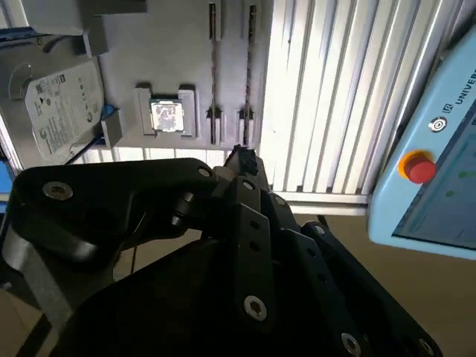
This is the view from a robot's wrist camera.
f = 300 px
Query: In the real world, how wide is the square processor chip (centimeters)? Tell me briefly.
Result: The square processor chip is approximately 3.5 cm in width.
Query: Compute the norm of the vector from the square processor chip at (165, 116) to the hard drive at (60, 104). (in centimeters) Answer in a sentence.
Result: The real-world distance between the square processor chip and the hard drive is approximately 10.4 cm.
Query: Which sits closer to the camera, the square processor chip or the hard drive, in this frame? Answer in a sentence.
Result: Comparing the square processor chip and the hard drive, the smaller distance from the camera belongs to the hard drive.
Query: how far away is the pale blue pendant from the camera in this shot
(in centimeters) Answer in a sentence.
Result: Measured from the camera, the pale blue pendant is 35.1 cm away.
